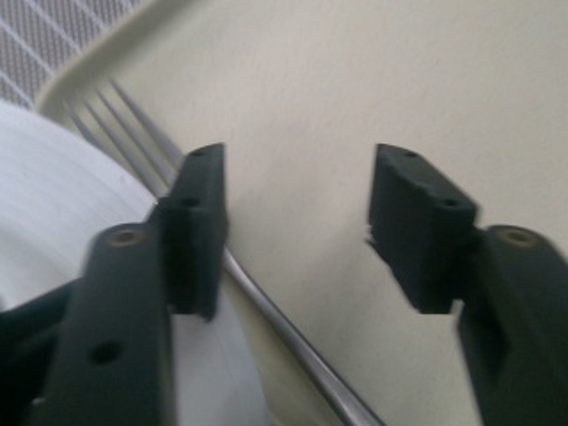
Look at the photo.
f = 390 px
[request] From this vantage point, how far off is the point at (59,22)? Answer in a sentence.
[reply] The depth of the point at (59,22) is 14.2 centimetres.
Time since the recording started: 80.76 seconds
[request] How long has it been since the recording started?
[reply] It has been 80.76 seconds since the recording started.
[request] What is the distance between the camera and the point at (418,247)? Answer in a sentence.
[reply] From the viewpoint of this photo, the point at (418,247) is 8.6 centimetres away.
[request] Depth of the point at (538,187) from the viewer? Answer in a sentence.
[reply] Seen from the camera, the point at (538,187) lies at a depth of 14.8 centimetres.
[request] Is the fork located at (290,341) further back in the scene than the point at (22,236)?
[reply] Yes
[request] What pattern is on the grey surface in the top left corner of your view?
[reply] Lines
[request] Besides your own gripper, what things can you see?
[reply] a fork, a white plate, a cream tray and a grey lined surface
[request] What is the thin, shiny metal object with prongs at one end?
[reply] a fork
